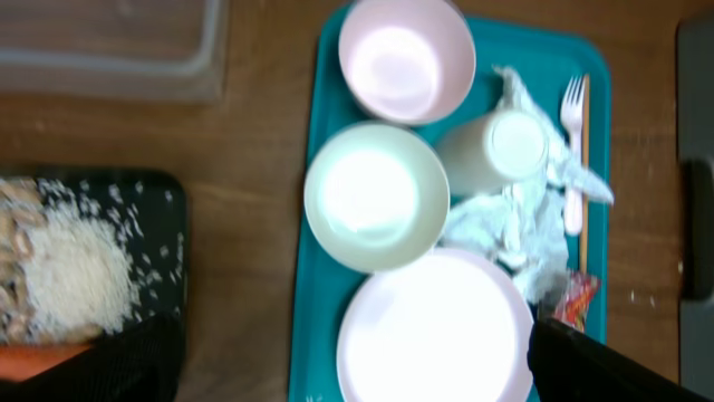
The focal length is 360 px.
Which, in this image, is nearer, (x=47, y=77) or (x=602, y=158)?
(x=47, y=77)

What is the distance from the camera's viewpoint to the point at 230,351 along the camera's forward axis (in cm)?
31.3

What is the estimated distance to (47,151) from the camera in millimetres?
298

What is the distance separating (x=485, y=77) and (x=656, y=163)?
221 millimetres

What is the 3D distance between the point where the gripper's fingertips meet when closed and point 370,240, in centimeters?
23.7

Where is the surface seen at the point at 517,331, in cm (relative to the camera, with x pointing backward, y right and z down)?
(-34.3, 15.1, 12.3)

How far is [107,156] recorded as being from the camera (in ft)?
1.00

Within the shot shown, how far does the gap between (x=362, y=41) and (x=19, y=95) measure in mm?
291

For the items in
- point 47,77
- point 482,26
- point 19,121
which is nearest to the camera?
point 47,77

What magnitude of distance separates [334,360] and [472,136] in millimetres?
226

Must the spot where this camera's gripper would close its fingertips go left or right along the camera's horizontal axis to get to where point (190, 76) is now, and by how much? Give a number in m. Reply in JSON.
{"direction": "left", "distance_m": 0.110}

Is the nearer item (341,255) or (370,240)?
(341,255)

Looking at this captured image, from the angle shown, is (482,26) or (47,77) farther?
(482,26)

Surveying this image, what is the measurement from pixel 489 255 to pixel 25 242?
39.5cm

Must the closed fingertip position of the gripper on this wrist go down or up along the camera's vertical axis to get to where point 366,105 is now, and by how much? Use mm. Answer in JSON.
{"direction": "up", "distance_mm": 112}

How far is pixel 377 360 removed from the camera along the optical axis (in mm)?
327

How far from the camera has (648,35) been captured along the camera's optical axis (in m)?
0.41

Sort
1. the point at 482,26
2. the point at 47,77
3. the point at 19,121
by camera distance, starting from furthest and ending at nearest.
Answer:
1. the point at 482,26
2. the point at 19,121
3. the point at 47,77

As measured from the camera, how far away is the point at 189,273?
0.31 meters

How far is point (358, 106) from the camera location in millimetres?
335

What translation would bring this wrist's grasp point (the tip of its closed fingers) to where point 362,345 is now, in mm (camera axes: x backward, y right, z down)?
(-230, 4, 95)

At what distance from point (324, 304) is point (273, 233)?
0.254 feet

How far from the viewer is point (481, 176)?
0.954 feet

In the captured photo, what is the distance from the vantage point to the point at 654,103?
40.2 cm

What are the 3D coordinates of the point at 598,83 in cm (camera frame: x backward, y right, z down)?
(-37.6, 25.2, -12.4)

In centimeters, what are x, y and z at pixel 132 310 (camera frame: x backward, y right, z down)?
(-29.9, -18.8, 9.1)
